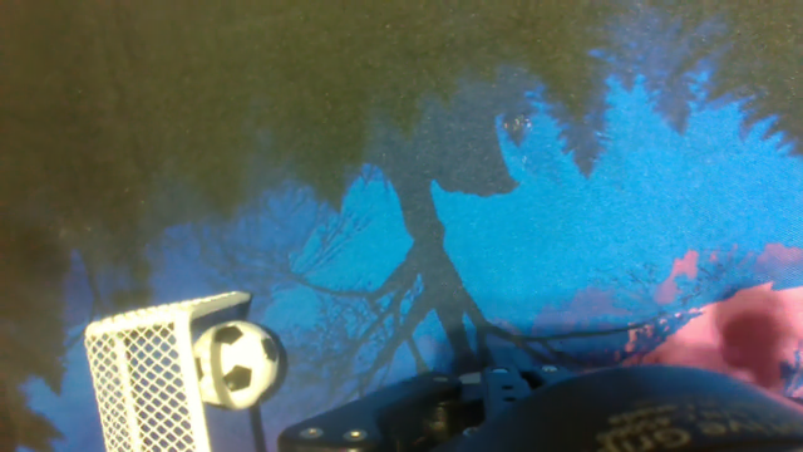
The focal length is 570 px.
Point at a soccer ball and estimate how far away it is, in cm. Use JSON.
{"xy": [239, 352], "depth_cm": 22.1}
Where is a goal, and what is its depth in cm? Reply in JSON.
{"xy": [138, 343], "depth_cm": 20.9}
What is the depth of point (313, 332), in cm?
24.8
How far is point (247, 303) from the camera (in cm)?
25.2
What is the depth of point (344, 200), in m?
0.246
